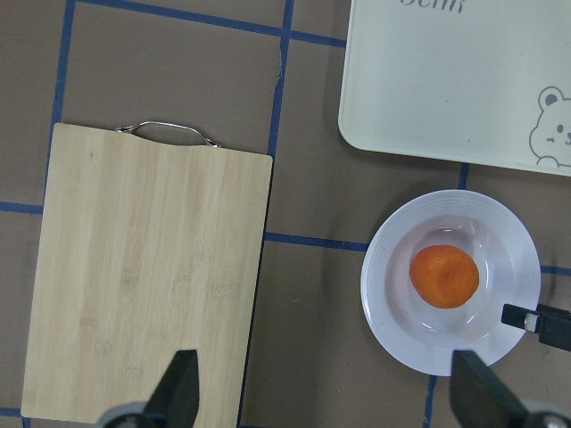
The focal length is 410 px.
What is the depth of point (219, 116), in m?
0.481
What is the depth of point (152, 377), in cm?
47.9
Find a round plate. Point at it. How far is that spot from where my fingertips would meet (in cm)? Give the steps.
Where the fingertips would meet: at (319, 363), depth ≈ 16.0 cm
Round plate: at (419, 333), depth ≈ 50.1 cm
Forward = object depth − fingertip depth = 50.1 − 16.0 = 34.1 cm
Right of the fingertips ≈ 14.6 cm
Down from the fingertips ≈ 8.8 cm
Straight-line distance = √(forward² + right² + down²) = √(34.1² + 14.6² + 8.8²) = 38.1 cm
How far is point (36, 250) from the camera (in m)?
0.472
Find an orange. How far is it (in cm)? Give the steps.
Position in the image: (442, 272)
Edges: (420, 251), (468, 299)
Size in the image = √((468 − 420)² + (299 − 251)²) = 68 px
Physical size ≈ 7.5 cm
Depth = focal length × physical size ÷ size in the image = 410 × 7.5 ÷ 68 = 45.2 cm
